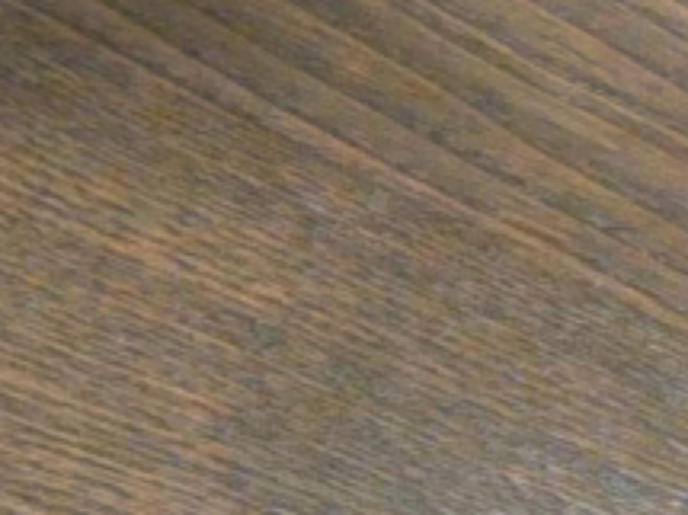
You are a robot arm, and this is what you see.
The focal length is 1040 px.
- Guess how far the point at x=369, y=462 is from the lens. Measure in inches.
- It's roughly 5.9 in from the lens.
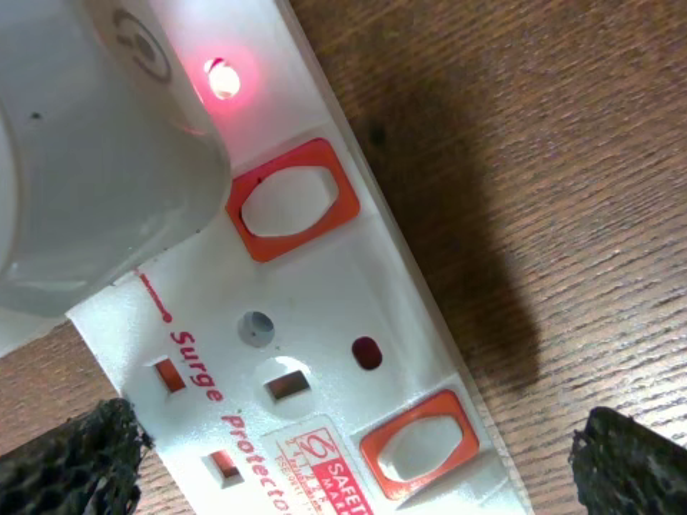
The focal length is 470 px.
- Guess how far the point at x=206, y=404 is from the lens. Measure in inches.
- It's roughly 3.7 in from the lens.
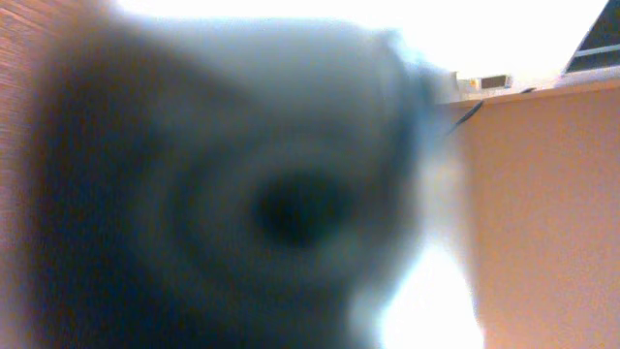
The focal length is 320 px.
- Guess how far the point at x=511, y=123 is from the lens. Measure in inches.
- It's roughly 35.6 in from the lens.
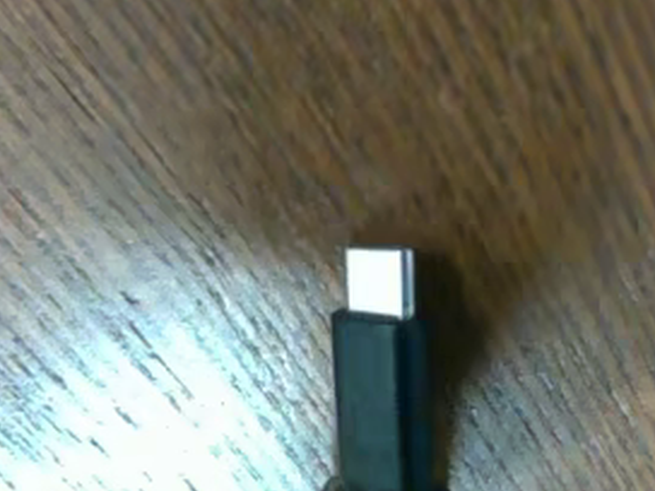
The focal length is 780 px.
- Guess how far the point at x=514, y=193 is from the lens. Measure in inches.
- It's roughly 3.1 in from the lens.
